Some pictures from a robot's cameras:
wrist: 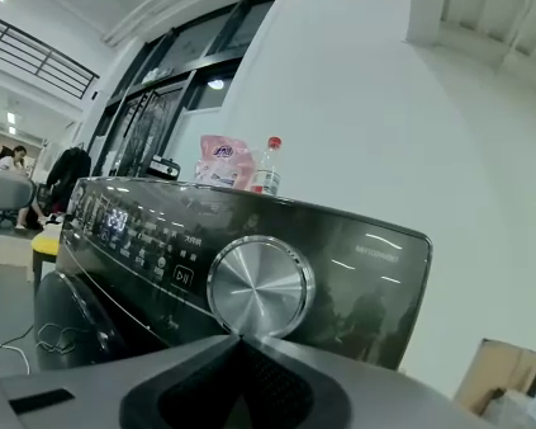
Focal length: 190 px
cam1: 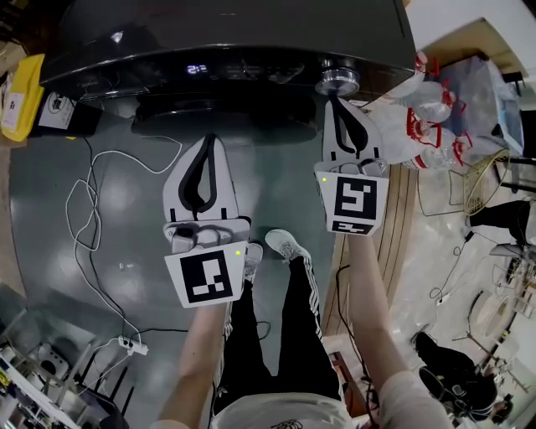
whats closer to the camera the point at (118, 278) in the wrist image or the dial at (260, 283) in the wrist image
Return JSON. {"result": "dial at (260, 283) in the wrist image"}
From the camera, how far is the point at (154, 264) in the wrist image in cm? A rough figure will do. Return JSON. {"result_cm": 14}
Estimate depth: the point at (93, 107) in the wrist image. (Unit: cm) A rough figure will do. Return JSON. {"result_cm": 251}
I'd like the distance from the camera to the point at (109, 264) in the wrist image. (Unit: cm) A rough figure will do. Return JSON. {"result_cm": 16}
